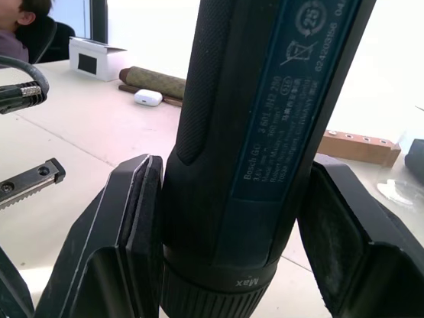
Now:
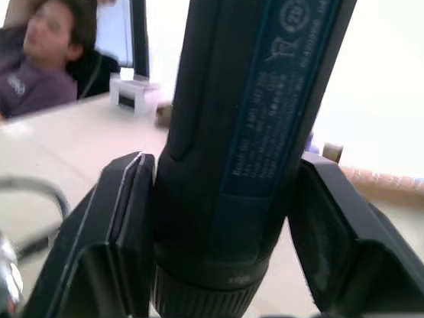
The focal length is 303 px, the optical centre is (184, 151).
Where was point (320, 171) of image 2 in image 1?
on the gripper
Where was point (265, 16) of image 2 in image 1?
on the gripper
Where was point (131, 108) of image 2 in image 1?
[93, 71]
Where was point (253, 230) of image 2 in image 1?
on the gripper
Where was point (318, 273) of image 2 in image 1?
on the gripper
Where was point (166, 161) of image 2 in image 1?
on the gripper
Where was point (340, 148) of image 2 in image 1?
hidden
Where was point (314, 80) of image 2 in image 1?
on the gripper
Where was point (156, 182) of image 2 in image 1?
on the gripper
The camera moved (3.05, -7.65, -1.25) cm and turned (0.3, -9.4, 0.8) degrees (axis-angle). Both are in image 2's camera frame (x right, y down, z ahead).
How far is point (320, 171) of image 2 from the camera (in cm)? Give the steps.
Match in image 1: it moves with the camera, so can't triangulate
Depth ≈ 7.3 cm
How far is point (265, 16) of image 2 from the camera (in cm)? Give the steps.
Match in image 1: it moves with the camera, so can't triangulate
Depth ≈ 5.6 cm
